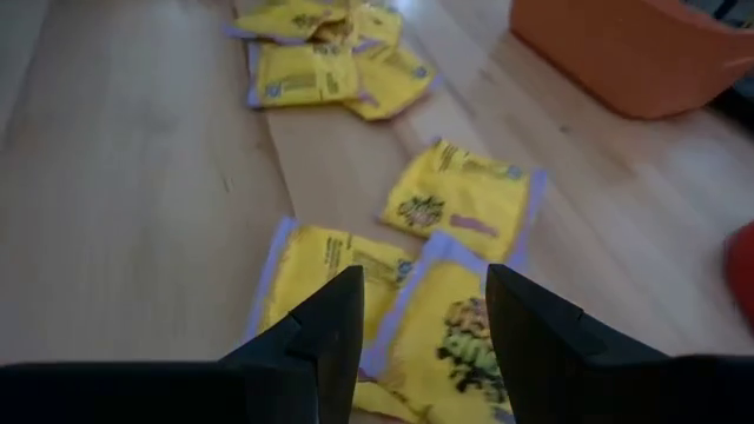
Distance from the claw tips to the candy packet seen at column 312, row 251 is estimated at 3.0 inches.
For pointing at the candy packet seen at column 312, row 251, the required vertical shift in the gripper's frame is down.
